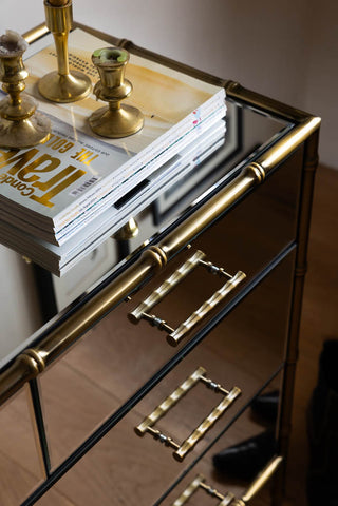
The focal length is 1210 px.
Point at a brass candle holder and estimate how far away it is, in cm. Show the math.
Pixel: (114, 96)
Opposite edges: (109, 47), (118, 137)
Apparent size = √((118 - 109)² + (137 - 47)²) = 90 px
Actual size ≈ 8.3 cm
Depth = focal length · actual size / apparent size = 1210 · 8.3 / 90 = 111.6 cm
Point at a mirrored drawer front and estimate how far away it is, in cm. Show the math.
Pixel: (184, 392)
Opposite edges: (51, 460), (287, 310)
Apparent size = √((287 - 51)² + (460 - 310)²) = 280 px
Actual size ≈ 27.7 cm
Depth = focal length · actual size / apparent size = 1210 · 27.7 / 280 = 119.7 cm
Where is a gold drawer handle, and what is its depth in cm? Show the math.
Pixel: (169, 288)
Opposite edges: (133, 323), (241, 271)
Apparent size = √((241 - 133)² + (323 - 271)²) = 120 px
Actual size ≈ 11.1 cm
Depth = focal length · actual size / apparent size = 1210 · 11.1 / 120 = 111.9 cm
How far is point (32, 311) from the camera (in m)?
1.031
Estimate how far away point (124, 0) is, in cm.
150.0
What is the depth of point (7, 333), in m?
1.018
